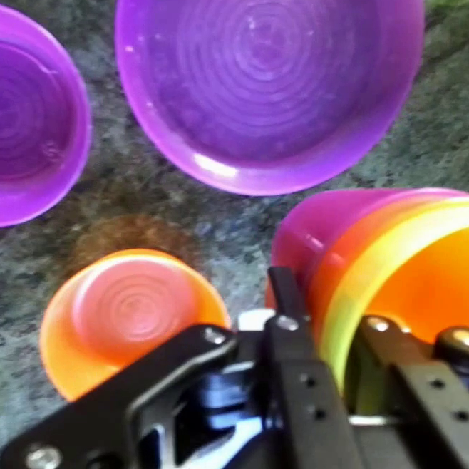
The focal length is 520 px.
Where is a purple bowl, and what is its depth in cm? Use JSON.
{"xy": [269, 73], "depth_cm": 33.3}
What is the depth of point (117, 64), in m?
0.324
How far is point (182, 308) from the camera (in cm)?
37.5
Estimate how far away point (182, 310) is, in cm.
37.6
